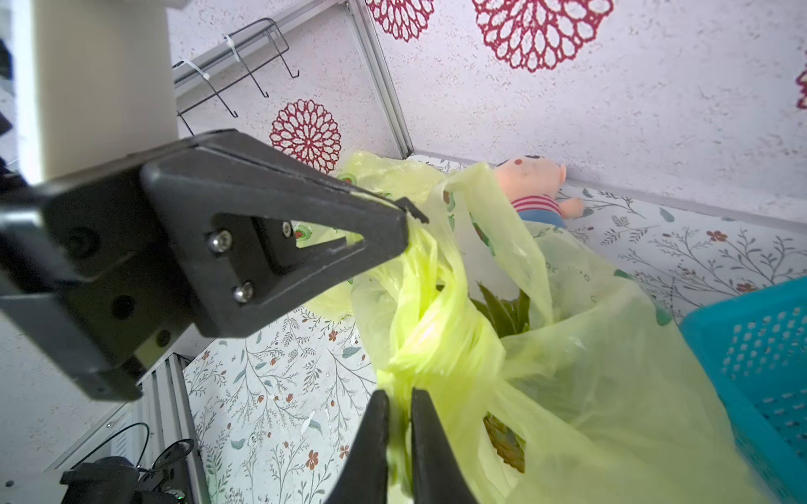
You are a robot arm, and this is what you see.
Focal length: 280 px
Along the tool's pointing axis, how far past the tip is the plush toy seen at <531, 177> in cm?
36.6
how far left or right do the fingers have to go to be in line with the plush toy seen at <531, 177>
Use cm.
19.5 right
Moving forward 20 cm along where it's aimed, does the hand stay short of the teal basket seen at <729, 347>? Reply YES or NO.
NO.
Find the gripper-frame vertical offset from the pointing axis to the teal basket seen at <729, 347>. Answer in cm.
9.2 down
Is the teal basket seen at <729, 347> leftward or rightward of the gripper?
right
